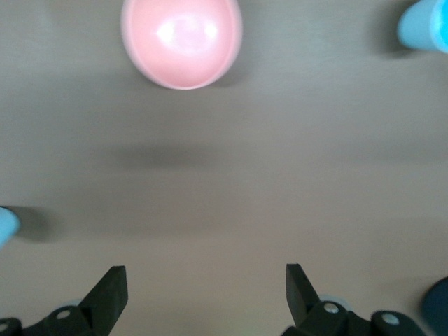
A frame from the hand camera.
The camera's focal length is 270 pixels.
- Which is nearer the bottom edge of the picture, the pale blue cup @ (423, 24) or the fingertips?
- the fingertips
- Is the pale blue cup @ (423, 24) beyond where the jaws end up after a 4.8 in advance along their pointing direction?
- yep
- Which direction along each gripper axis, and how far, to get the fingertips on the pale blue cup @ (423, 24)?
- 9.7 in right, 8.3 in up, 7.0 in forward
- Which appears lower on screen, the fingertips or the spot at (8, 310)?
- the spot at (8, 310)
